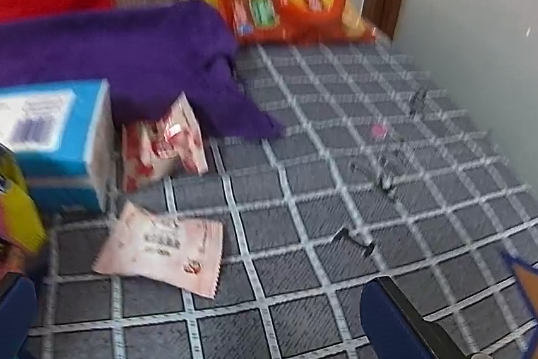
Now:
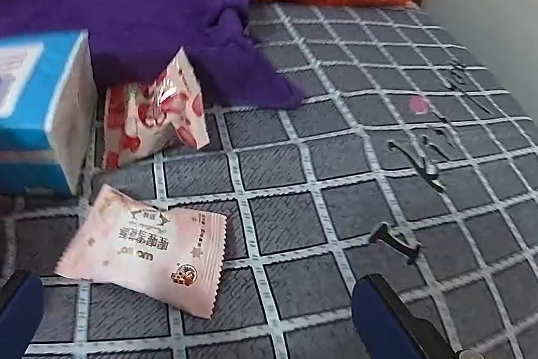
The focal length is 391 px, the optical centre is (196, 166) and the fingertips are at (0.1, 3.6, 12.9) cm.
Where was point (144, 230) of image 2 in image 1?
[162, 234]
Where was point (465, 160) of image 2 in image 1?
[417, 174]
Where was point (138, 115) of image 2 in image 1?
[151, 148]
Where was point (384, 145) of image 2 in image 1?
[347, 166]
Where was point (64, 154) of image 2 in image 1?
[97, 180]
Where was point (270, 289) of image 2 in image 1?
[257, 276]
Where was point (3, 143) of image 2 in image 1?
[48, 171]
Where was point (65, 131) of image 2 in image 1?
[98, 162]
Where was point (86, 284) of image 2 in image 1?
[117, 277]
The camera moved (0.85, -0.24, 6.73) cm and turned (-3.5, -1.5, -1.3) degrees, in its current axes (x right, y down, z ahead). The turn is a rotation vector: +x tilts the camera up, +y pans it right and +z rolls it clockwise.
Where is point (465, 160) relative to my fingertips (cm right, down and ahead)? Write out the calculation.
Match in image 1: (417, 174)
Lens distortion: too large to triangulate
Depth ≈ 24.1 cm
Right of the camera ≈ 20.0 cm
Down from the camera ≈ -0.4 cm
From the fingertips = (right, down, depth) − fingertips = (20.0, -0.4, 24.1) − (0.1, 3.6, 12.9) = (19.9, -4.0, 11.2) cm
Would the fingertips close on that exact spot? no
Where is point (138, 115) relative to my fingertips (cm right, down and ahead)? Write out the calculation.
Match in image 1: (151, 148)
Lens distortion: small
Corrected for the turn = (151, 148) rotated by (3.5, 1.5, 1.3) degrees = (162, 123)
Disparity in x = 162 − 138 = 24 px
Pixels from centre = 162 − 196 = -34 px
Depth = (focal length × move right − pixels from centre × move ahead) / disparity = (391 × 0.85 − (-34) × 6.73) / 24 = (332.35 − (-228.82)) / 24 = 561.17 / 24 = 23.4 cm
Right of the camera = (x − centre x) × depth / focal length = (138 − 196) × 23.4 / 391 = -3.5 cm
Down from the camera = (y − centre y) × depth / focal length = (115 − 166) × 23.4 / 391 = -3.1 cm
From the fingertips = (right, down, depth) − fingertips = (-3.5, -3.1, 23.4) − (0.1, 3.6, 12.9) = (-3.6, -6.7, 10.5) cm
Would the fingertips close on that exact spot? no
